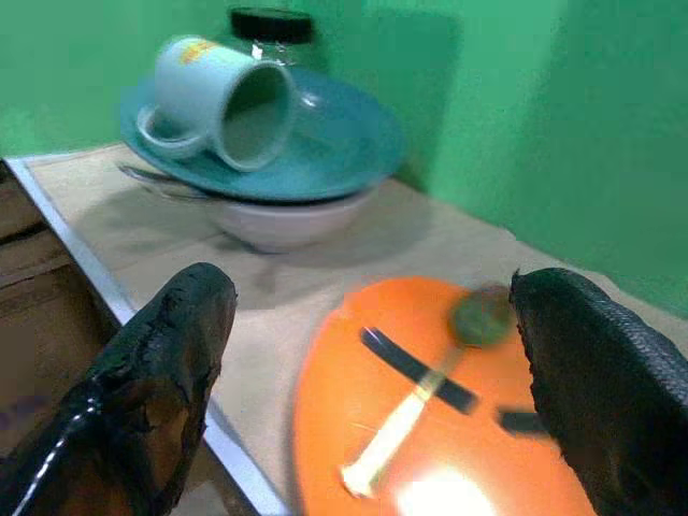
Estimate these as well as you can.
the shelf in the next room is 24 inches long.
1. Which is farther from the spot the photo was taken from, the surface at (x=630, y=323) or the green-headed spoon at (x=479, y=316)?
The green-headed spoon at (x=479, y=316)
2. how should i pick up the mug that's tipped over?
grip its handle gently and lift it slowly
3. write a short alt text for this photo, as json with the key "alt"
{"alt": "a mug lying on its side on stacked dishes, near a round orange surface, with a green wall behind"}
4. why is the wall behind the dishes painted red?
it's not red, it's green
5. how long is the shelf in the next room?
the shelf in the next room is 24 inches long.
